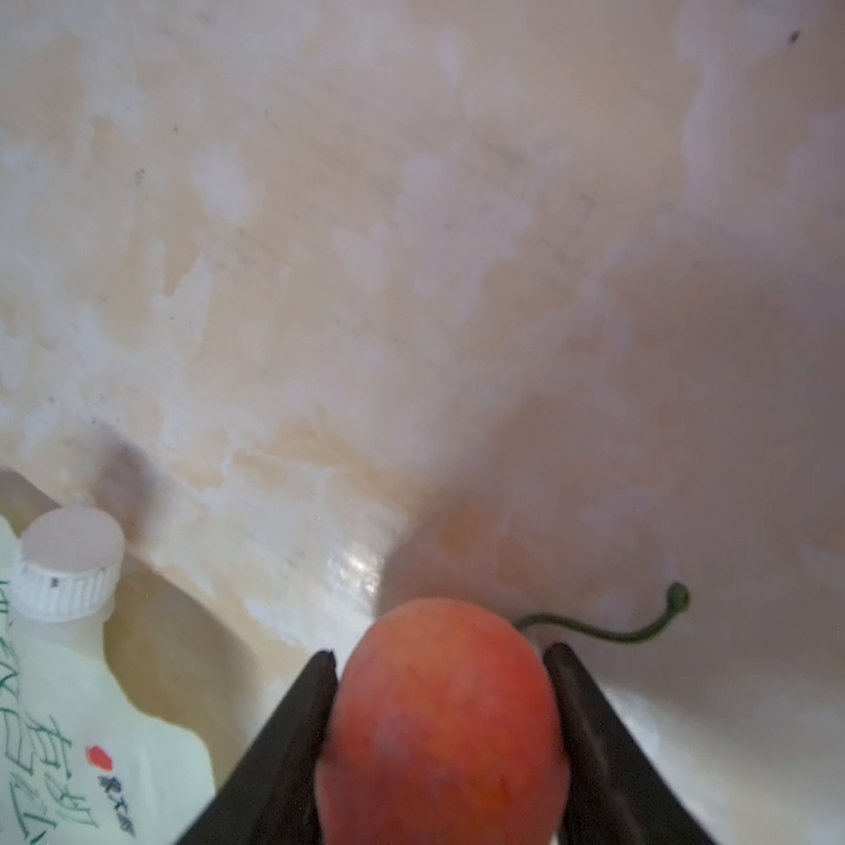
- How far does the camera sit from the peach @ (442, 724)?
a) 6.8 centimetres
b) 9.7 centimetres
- a
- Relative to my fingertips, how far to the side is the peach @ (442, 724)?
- Right: 0.1 centimetres
